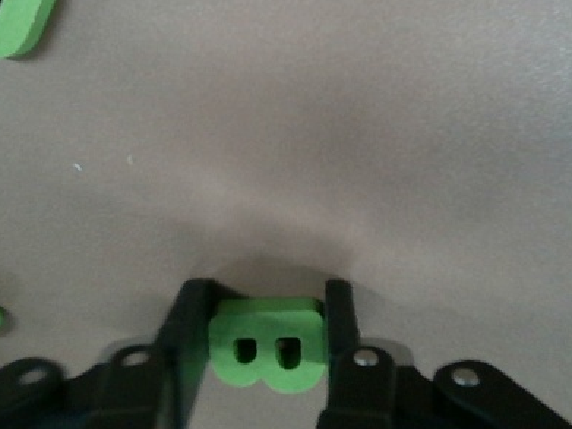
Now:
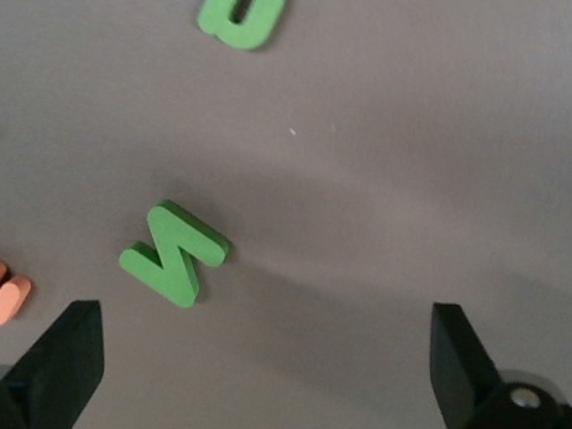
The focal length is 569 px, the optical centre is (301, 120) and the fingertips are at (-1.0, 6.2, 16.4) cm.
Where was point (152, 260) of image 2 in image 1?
out of view
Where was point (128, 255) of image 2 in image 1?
out of view
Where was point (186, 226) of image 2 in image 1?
out of view
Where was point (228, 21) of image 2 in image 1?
out of view
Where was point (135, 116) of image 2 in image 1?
out of view
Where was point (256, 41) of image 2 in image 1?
[13, 47]
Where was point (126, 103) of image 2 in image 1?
out of view
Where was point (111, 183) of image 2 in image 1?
out of view
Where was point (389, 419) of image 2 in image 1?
out of view
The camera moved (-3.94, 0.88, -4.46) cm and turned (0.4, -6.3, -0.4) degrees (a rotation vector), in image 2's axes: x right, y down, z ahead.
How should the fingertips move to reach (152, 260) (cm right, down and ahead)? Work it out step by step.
In image 1: out of view, so can't triangulate
Depth: about 20.7 cm
Right of the camera = (x - centre x) * depth / focal length = (152 - 301) * 20.7 / 569 = -5.4 cm
Down from the camera = (y - centre y) * depth / focal length = (260 - 120) * 20.7 / 569 = 5.1 cm
From the fingertips = (right, down, depth) - fingertips = (-5.4, 5.1, 20.7) - (-1.0, 6.2, 16.4) = (-4.4, -1.1, 4.3) cm
Would the fingertips close on that exact spot? no
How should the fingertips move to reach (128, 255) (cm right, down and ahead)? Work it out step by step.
In image 1: out of view, so can't triangulate
Depth: about 20.7 cm
Right of the camera = (x - centre x) * depth / focal length = (128 - 301) * 20.7 / 569 = -6.3 cm
Down from the camera = (y - centre y) * depth / focal length = (255 - 120) * 20.7 / 569 = 4.9 cm
From the fingertips = (right, down, depth) - fingertips = (-6.3, 4.9, 20.7) - (-1.0, 6.2, 16.4) = (-5.3, -1.3, 4.3) cm
Would the fingertips close on that exact spot? no
